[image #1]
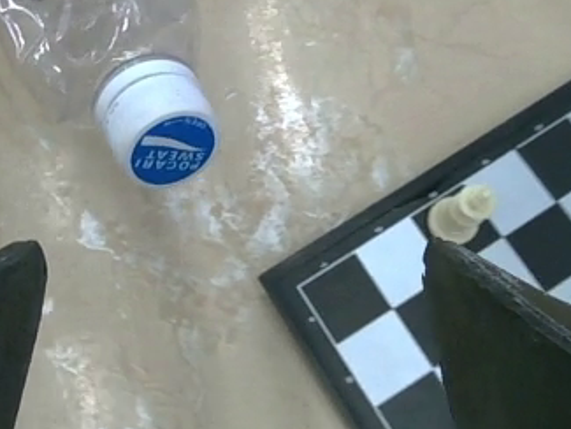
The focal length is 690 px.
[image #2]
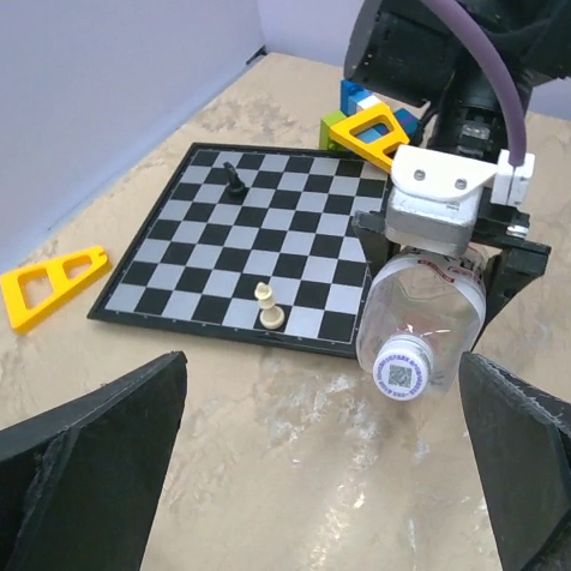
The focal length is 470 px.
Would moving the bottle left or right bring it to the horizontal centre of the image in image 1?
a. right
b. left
a
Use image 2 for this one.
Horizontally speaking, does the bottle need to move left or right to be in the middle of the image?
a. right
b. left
b
